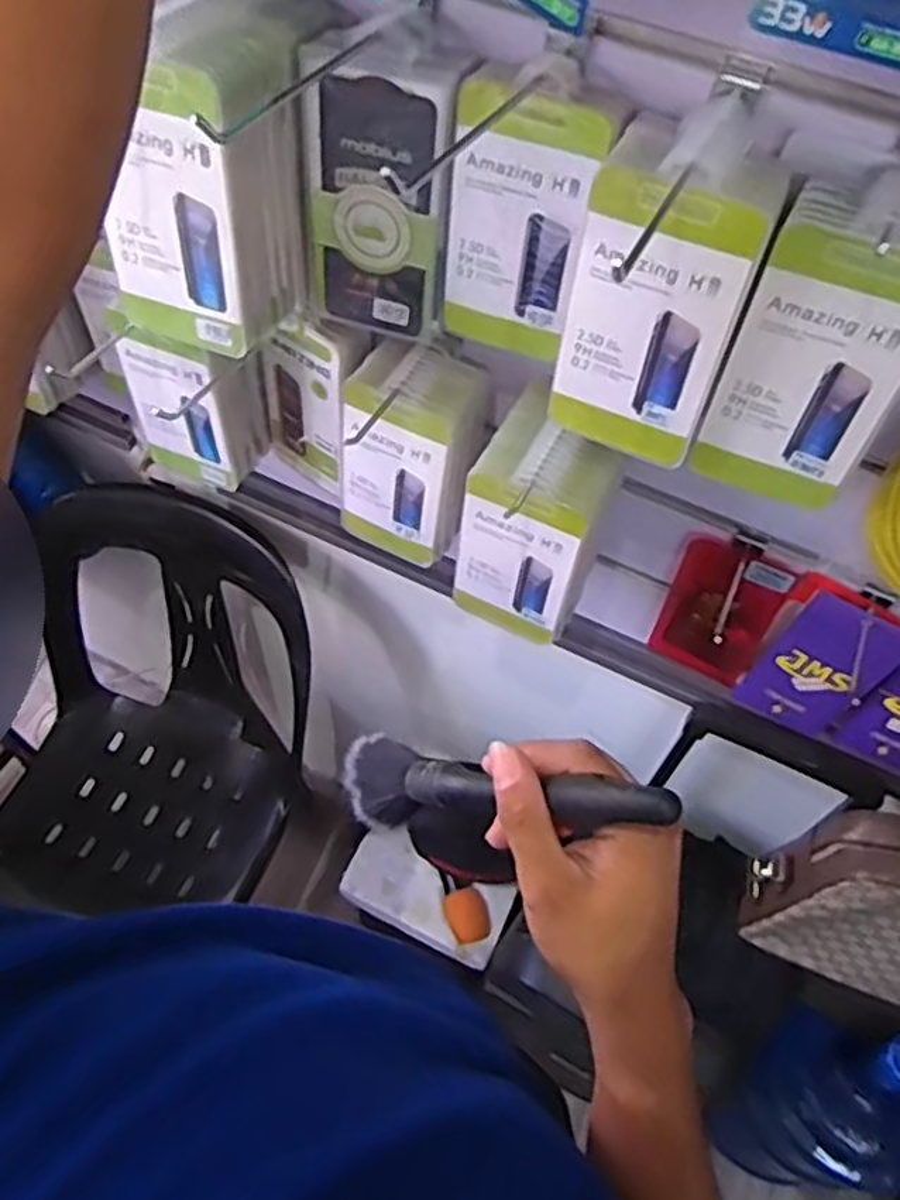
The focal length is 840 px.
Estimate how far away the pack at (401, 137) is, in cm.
52.8
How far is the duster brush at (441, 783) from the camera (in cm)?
41.6
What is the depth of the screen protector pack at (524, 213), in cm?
52.2
